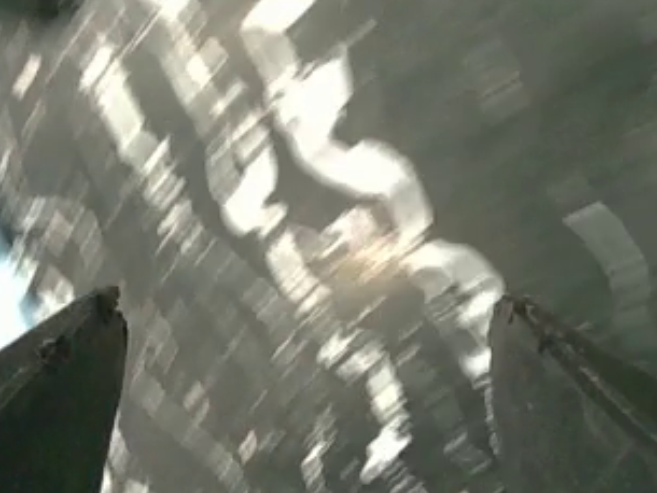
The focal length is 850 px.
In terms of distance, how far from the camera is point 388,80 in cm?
24.2

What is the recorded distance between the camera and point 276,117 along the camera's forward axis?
0.265 m

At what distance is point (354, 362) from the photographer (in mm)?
293

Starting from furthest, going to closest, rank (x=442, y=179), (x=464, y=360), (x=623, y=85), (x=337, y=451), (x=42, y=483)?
(x=337, y=451) > (x=464, y=360) > (x=442, y=179) > (x=623, y=85) > (x=42, y=483)

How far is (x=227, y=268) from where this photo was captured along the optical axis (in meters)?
0.302

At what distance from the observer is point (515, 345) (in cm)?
12.8

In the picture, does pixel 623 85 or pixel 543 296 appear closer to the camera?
pixel 623 85

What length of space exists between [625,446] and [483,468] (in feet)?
0.684

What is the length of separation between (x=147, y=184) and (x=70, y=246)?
56 millimetres

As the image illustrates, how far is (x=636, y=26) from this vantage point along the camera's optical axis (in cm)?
20.4

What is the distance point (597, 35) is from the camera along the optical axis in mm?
209

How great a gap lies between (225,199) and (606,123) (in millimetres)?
130

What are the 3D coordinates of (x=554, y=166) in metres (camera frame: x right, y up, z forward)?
(0.061, 0.022, 0.230)

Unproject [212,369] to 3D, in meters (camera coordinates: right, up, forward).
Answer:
(-0.045, -0.047, 0.328)

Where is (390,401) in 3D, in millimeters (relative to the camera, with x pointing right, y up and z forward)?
(21, -53, 292)

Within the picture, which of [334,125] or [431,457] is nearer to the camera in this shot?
[334,125]

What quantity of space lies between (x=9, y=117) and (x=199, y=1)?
0.354 ft

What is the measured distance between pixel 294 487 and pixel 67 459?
0.229 m

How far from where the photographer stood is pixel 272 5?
249 millimetres

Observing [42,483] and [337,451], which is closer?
[42,483]

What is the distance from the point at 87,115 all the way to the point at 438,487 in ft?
0.596

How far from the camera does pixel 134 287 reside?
1.081ft

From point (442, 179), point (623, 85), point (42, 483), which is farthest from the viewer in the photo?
point (442, 179)
